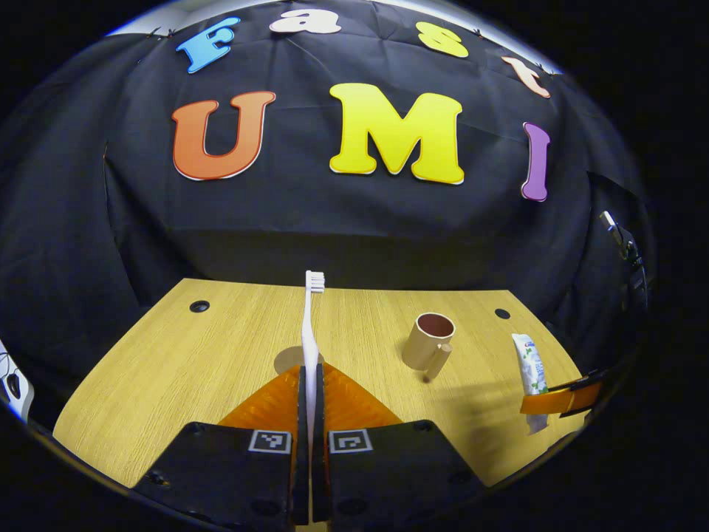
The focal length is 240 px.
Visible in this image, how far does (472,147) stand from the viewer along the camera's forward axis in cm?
50.5

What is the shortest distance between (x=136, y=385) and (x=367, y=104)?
825 mm

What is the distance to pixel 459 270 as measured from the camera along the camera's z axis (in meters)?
0.647

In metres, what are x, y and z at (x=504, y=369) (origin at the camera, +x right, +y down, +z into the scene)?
(0.323, 0.234, 0.374)

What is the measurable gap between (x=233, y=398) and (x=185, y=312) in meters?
0.286

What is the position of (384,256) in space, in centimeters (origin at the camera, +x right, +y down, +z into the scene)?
(7.8, -2.7, 60.9)

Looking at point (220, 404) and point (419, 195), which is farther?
point (419, 195)

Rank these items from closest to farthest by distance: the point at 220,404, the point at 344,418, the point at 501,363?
the point at 344,418 → the point at 220,404 → the point at 501,363

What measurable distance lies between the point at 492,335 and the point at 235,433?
0.582 metres

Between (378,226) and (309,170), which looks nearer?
(309,170)

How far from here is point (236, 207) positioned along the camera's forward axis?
0.517 meters

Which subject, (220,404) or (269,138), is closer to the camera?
(220,404)

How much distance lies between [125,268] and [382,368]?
0.791 metres

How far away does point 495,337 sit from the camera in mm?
477

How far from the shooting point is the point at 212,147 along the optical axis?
0.450 meters

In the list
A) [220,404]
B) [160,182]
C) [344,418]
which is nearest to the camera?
[344,418]

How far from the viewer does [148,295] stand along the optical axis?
0.555m

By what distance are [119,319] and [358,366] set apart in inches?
30.44

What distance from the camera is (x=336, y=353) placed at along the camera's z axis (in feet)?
1.315

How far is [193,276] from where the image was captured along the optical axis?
1.897ft

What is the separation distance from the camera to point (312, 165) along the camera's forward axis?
513 millimetres

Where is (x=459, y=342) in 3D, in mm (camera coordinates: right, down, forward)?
(233, 182, 455)

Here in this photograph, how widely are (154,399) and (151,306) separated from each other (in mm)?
529
